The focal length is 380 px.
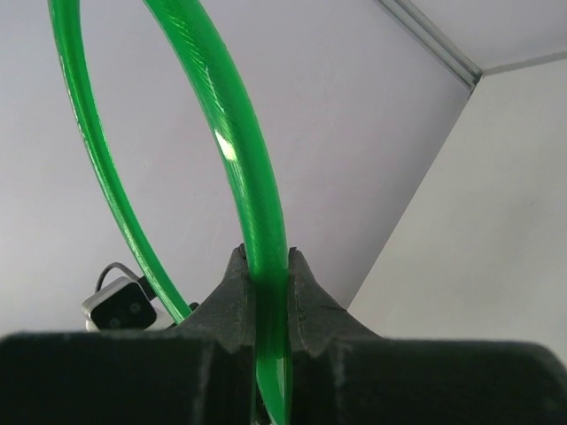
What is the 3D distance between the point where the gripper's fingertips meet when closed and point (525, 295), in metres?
0.437

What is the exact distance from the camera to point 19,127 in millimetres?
582

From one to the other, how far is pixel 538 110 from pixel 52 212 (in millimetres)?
784

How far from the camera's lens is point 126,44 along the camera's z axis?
24.08 inches

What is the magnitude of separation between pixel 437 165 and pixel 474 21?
0.813 feet

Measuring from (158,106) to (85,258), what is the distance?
284 mm

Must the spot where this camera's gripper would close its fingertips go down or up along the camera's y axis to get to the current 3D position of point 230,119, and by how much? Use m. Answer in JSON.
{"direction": "up", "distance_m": 0.039}

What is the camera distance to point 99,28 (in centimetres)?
59.6

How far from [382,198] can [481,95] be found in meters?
0.268

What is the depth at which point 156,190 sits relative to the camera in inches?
25.95

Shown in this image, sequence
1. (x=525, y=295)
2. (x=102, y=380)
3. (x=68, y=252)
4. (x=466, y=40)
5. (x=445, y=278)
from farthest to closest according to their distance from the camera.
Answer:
1. (x=466, y=40)
2. (x=68, y=252)
3. (x=445, y=278)
4. (x=525, y=295)
5. (x=102, y=380)

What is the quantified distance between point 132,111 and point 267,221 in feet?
2.004

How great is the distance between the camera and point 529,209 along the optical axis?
516 millimetres

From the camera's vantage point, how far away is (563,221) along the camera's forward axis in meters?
0.468

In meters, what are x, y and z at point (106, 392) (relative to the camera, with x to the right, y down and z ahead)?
(-0.014, 0.015, 0.031)

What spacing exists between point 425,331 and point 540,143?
0.319m

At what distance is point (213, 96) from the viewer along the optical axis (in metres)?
0.089

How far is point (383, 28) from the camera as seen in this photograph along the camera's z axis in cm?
75.5

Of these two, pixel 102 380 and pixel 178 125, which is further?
pixel 178 125

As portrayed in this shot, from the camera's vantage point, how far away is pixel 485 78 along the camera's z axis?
2.415 feet

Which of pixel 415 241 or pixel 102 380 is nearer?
pixel 102 380

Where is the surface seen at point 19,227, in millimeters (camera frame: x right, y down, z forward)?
(-424, 23, 600)

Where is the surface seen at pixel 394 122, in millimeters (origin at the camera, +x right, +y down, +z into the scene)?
(229, -186, 792)

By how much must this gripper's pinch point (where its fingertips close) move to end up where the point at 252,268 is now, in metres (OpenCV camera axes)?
(-0.005, -0.001, -0.044)

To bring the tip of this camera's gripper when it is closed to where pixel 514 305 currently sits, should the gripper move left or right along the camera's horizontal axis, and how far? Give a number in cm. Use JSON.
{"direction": "right", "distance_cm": 28.5}

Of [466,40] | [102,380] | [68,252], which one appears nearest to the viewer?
[102,380]
